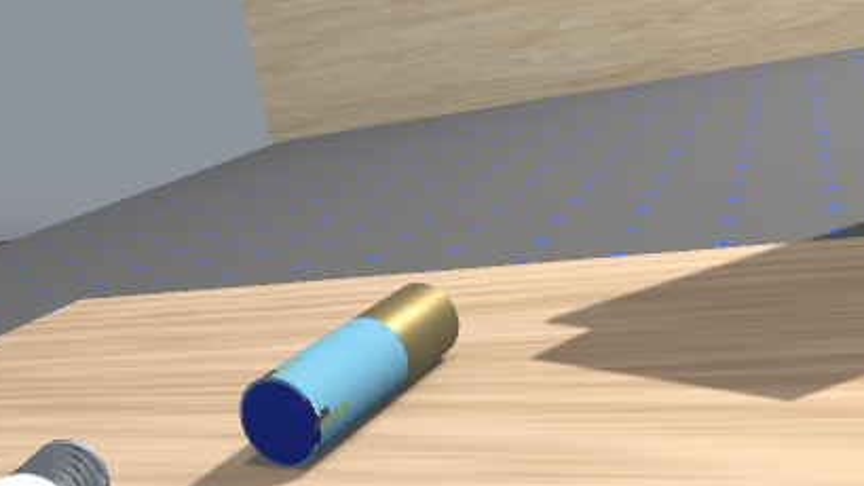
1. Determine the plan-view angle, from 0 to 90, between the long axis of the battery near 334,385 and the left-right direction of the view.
63°
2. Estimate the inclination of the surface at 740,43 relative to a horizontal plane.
90°
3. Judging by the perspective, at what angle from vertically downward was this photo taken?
79°
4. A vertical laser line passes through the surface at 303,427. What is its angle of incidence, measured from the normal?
90°
